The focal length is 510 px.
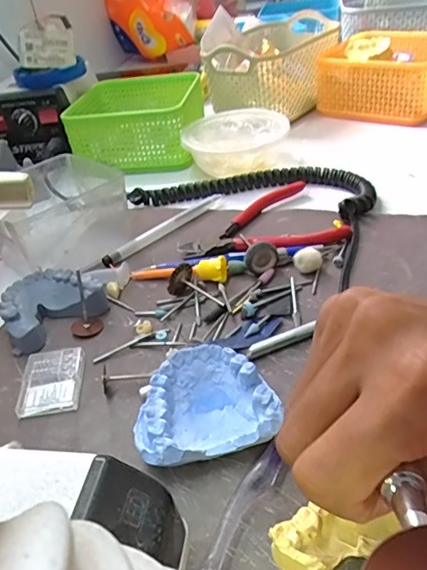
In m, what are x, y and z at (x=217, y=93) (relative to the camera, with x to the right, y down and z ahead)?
(0.005, -0.218, 0.579)

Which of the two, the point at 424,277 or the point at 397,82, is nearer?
the point at 424,277

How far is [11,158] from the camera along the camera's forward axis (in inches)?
21.96

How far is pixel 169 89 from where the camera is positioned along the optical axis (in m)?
0.599

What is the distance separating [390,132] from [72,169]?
349mm

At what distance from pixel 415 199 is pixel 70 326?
1.576ft

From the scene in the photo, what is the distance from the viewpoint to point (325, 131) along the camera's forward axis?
0.622 metres

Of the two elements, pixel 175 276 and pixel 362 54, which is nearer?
pixel 175 276

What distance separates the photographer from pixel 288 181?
470 mm

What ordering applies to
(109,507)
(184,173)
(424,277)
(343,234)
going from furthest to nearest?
(184,173)
(343,234)
(424,277)
(109,507)

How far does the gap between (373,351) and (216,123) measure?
1.312ft

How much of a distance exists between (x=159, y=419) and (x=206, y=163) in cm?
30.3

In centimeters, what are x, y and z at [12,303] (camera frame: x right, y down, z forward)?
(-13.4, 1.2, 33.7)

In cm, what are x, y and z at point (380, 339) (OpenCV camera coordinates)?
(5.2, 1.7, 15.6)

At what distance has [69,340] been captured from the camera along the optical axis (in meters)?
0.328

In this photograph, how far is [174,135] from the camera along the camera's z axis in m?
0.502

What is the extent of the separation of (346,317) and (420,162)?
47.4cm

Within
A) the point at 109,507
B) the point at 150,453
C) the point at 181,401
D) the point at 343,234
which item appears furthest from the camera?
the point at 343,234

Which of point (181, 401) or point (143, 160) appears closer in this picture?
point (181, 401)

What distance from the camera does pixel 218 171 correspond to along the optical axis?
476 mm

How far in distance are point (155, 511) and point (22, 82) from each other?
0.507 metres

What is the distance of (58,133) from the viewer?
0.541 metres

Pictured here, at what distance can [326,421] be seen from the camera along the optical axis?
16.1 centimetres
